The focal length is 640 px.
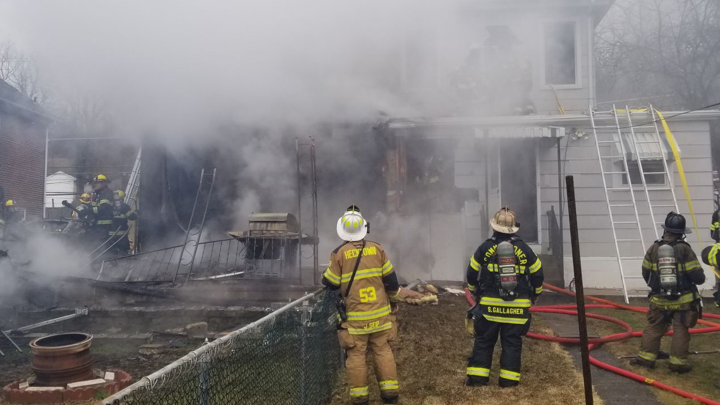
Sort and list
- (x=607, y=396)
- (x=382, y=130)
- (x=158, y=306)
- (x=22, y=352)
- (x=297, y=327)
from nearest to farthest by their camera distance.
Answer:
(x=297, y=327), (x=607, y=396), (x=22, y=352), (x=158, y=306), (x=382, y=130)

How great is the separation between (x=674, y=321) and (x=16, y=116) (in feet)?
57.5

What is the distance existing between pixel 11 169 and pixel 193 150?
8850 millimetres

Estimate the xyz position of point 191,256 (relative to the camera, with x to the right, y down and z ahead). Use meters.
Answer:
(-3.04, 0.97, 11.31)

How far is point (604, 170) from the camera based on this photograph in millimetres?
10801

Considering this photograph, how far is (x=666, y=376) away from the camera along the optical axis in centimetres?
580

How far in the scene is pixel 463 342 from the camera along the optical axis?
6878 mm

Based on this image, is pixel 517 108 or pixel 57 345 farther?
pixel 517 108

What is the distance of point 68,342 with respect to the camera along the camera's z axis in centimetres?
546

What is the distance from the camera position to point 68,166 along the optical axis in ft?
94.6

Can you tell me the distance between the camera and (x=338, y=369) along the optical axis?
5877mm

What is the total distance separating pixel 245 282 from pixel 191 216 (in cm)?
309

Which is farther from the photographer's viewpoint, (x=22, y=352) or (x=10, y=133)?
(x=10, y=133)

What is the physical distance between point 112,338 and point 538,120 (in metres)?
7.22

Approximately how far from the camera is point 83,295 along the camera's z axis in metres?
8.66

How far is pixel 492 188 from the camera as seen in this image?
11.2m

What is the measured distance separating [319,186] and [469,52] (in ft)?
12.8

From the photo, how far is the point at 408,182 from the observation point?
11054 millimetres

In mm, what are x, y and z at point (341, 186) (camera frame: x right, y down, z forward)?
(-360, -300, 11768)

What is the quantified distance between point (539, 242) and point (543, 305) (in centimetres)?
239

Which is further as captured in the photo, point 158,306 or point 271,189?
point 271,189

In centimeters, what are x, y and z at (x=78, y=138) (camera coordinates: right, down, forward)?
(-1267, -289, 2772)

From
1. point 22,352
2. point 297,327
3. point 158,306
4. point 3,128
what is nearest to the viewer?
point 297,327
